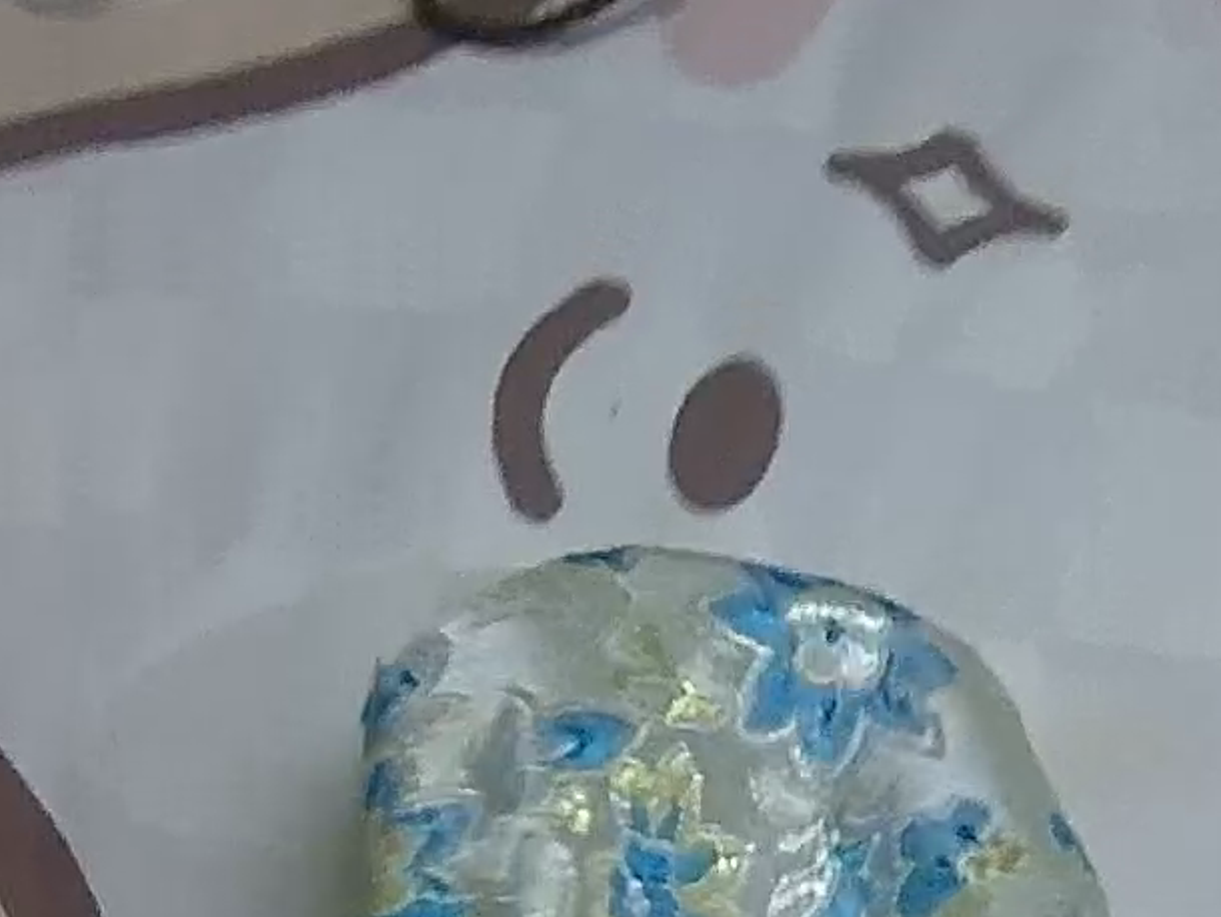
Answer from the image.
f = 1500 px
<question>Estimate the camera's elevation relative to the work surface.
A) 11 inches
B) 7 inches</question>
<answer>B) 7 inches</answer>
